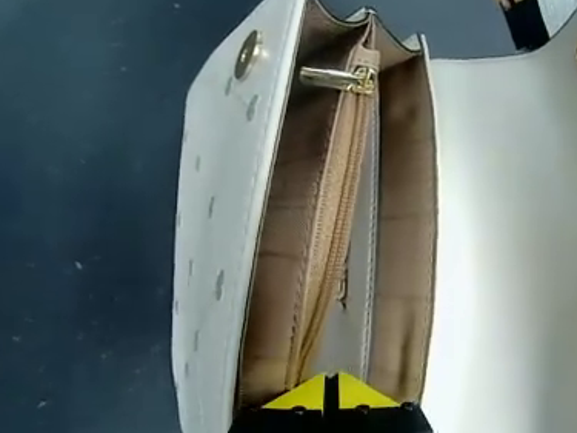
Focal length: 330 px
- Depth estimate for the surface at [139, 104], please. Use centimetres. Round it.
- 18 centimetres.
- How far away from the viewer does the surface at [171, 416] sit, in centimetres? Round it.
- 16 centimetres.
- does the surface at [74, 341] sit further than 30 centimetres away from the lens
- Nope.
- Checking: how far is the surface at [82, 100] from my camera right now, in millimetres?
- 161 millimetres.
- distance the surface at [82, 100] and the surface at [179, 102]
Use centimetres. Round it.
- 6 centimetres.
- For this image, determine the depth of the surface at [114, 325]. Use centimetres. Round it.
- 16 centimetres.
